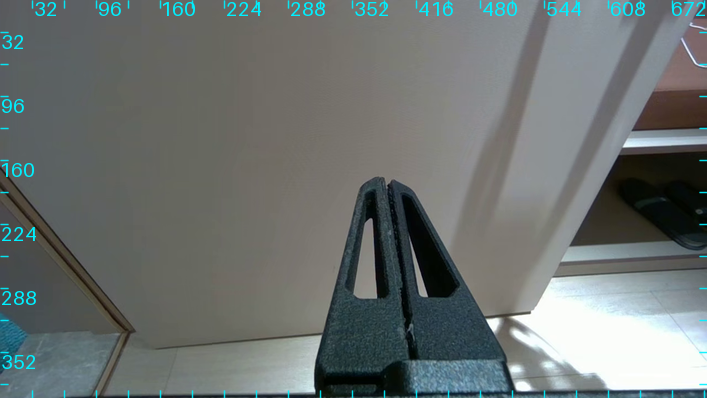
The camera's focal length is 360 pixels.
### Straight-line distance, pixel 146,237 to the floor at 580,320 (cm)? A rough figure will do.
99

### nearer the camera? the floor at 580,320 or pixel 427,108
pixel 427,108

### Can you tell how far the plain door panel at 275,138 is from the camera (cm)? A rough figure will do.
51

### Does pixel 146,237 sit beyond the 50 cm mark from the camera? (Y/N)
Y

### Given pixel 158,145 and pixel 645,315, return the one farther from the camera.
pixel 645,315

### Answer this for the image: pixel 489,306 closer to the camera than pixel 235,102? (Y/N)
N

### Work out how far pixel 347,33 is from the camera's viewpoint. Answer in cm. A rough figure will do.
43

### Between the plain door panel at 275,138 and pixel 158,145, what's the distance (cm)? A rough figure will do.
16

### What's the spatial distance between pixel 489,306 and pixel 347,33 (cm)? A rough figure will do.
70

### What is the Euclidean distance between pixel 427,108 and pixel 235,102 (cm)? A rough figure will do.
26

